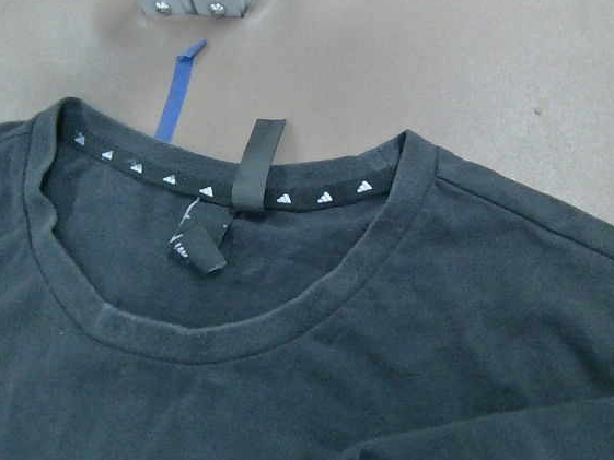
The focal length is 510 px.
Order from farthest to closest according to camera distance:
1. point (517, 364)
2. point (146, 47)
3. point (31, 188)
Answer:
point (146, 47) → point (31, 188) → point (517, 364)

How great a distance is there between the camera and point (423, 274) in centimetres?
21.8

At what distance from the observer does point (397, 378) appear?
203mm

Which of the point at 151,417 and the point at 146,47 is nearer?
the point at 151,417

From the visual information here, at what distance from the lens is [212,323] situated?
0.221 metres

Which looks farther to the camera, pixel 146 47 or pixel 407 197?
pixel 146 47

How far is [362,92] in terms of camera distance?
0.262 m

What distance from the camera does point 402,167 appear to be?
231 mm

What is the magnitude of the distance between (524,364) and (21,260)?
0.230 m

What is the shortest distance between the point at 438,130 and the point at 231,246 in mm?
115

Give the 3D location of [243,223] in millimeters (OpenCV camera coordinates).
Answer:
(-30, -3, 239)

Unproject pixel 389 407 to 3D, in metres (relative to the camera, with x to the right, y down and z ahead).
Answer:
(0.032, 0.070, 0.199)

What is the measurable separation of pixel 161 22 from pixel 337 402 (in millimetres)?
233

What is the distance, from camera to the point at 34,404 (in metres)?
0.216

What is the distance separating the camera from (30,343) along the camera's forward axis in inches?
8.89

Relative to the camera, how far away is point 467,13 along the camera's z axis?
0.900 feet

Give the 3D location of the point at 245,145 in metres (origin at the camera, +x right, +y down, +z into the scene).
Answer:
(-0.031, -0.043, 0.258)

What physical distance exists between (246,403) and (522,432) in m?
0.104

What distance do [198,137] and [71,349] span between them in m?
0.120

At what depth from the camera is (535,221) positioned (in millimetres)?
221

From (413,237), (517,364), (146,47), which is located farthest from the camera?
(146,47)

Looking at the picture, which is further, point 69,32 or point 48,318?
point 69,32
